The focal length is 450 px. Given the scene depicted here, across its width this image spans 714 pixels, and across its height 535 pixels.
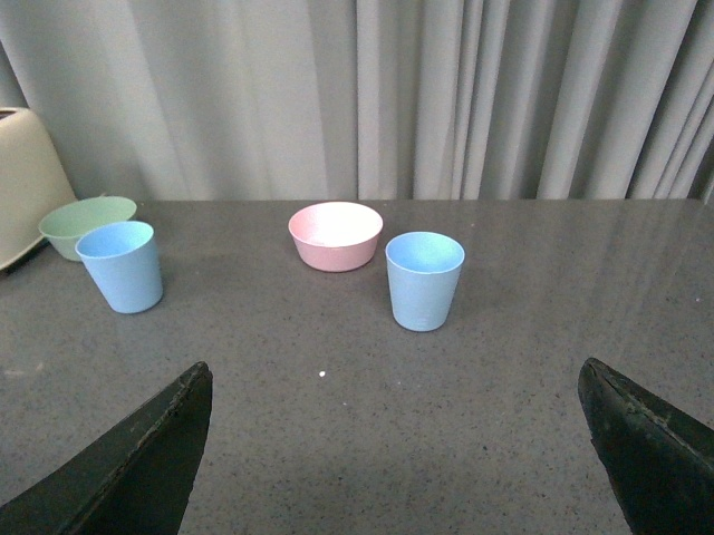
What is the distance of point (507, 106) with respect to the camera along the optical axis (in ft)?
2.185

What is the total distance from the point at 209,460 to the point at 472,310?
0.306 metres

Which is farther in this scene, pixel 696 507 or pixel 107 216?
pixel 107 216

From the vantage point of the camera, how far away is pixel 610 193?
72.4 centimetres

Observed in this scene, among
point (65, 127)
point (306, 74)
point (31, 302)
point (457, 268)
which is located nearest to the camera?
point (457, 268)

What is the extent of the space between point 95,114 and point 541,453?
755 millimetres

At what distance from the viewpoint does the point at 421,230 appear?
0.661 m

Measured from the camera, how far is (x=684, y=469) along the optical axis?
0.072 metres

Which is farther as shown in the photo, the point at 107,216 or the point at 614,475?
the point at 107,216

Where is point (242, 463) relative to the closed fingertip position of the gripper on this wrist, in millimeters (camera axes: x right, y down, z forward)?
(-96, 124, 239)

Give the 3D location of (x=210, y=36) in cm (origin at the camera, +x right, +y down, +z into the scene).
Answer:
(-20.8, -33.5, 62.3)

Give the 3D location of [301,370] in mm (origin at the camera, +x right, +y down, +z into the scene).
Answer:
(-52, 92, 419)

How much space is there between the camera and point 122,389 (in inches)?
15.79

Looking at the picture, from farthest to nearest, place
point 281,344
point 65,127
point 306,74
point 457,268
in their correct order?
1. point 65,127
2. point 306,74
3. point 281,344
4. point 457,268

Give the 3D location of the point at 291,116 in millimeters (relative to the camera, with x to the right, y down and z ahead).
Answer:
(-99, -236, 669)

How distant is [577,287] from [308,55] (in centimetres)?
46.7

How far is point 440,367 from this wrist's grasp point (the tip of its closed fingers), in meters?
0.337

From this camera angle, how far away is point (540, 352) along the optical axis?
439mm

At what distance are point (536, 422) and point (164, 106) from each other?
25.38 inches

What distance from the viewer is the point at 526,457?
342 mm

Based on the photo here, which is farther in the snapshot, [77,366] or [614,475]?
[77,366]

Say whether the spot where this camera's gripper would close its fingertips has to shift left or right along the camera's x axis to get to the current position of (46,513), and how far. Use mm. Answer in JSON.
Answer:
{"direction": "left", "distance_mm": 49}

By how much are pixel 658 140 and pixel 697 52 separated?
0.400ft

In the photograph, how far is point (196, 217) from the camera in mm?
699

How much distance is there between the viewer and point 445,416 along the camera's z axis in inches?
14.78

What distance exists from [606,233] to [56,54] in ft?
2.753

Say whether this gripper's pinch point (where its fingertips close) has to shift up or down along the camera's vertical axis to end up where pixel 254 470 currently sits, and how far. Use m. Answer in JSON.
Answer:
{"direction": "down", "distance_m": 0.127}
